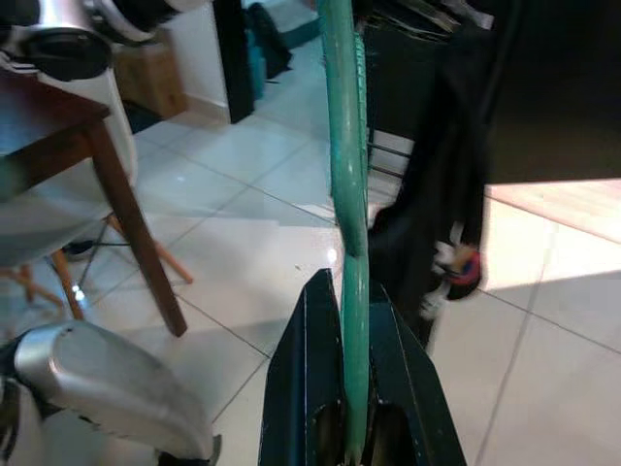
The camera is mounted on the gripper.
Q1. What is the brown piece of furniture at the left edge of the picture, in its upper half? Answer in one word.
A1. Table

Q2. Give me the depth of point (4, 443). I need it in centimetres.
A2. 32.0 centimeters

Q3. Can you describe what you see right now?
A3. A black gripper holds a long teal plastic piece upright in a room with a tiled floor, with a wooden-legged table, a white chair and parts of robot arms on the left and dark fabric hanging on the right.

Q4. Please tell me whether point (363, 329) or point (82, 138) is farther from the camera.
A4. point (82, 138)

Q5. Is the teal bar at (340, 146) at less than 3.4 centimeters from the camera? Answer yes or no.
A5. no

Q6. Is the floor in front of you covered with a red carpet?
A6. No, the floor is bare, light-coloured tile.

